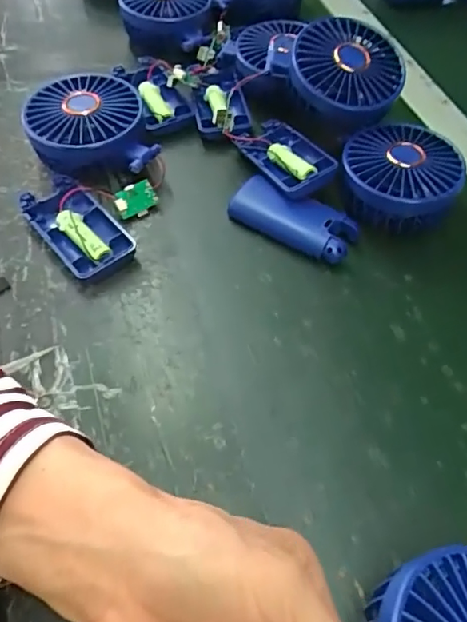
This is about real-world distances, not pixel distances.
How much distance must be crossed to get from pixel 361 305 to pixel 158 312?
13.7 cm

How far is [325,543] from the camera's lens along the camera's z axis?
27.4cm

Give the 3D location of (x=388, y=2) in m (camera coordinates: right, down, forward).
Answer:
(0.188, -0.375, 0.595)

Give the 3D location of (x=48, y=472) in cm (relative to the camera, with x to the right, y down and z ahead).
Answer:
(-7.3, 6.4, 21.4)

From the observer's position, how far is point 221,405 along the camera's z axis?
0.311 m

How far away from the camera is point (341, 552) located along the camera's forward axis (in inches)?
10.70

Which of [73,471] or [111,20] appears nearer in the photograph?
[73,471]

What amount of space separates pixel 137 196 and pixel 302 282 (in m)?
0.138

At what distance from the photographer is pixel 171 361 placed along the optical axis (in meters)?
0.327

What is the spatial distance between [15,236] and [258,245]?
176 mm

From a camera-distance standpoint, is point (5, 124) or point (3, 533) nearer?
point (3, 533)

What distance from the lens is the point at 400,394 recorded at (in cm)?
31.3

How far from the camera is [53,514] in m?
0.206

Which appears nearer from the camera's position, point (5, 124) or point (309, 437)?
point (309, 437)

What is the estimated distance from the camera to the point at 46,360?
0.328 m

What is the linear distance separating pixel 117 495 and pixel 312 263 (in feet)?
0.721

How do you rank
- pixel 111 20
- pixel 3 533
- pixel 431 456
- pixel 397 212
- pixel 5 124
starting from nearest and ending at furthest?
pixel 3 533, pixel 431 456, pixel 397 212, pixel 5 124, pixel 111 20

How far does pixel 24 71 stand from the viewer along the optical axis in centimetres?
46.9

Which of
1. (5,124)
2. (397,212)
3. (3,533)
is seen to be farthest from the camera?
(5,124)

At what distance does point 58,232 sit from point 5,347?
0.088 m

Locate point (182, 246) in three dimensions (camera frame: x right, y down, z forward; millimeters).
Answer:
(-37, -47, 377)

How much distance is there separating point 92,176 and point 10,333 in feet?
0.463

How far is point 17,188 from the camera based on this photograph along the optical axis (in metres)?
0.398
